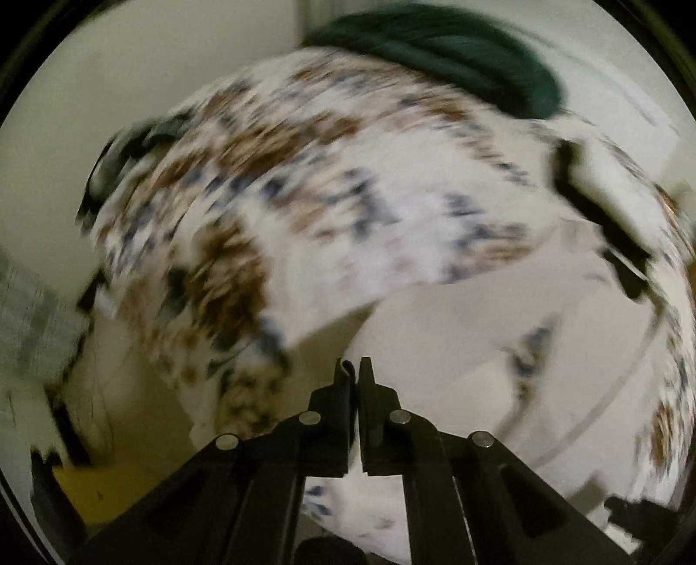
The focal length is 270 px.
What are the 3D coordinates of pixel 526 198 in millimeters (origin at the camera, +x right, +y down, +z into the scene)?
(296, -162, 355)

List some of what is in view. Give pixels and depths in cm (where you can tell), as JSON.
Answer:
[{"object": "white garment", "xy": [470, 330], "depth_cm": 25.3}, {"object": "floral bedcover", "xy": [270, 183], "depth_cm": 32.8}, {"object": "dark green garment", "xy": [440, 47]}]

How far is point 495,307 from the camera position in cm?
26.2

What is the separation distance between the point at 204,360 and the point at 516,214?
46.7cm

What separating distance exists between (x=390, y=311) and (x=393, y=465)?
0.198 meters

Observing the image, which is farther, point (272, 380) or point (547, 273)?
point (547, 273)

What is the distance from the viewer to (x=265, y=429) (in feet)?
0.763

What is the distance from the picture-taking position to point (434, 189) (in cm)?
34.1

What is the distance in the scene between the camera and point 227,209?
31.1cm

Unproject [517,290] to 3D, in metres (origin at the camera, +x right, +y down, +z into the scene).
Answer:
(0.200, -0.005, 0.274)

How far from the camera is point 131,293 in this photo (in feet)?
0.929

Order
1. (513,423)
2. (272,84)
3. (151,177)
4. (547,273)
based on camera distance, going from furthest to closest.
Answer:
(272,84)
(151,177)
(547,273)
(513,423)

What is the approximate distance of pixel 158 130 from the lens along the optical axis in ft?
0.958

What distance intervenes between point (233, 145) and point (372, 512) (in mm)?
546

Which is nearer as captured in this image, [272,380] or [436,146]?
[272,380]

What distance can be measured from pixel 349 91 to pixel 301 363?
0.556m

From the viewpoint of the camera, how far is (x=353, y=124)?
0.397 meters

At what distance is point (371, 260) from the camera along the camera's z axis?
287 millimetres
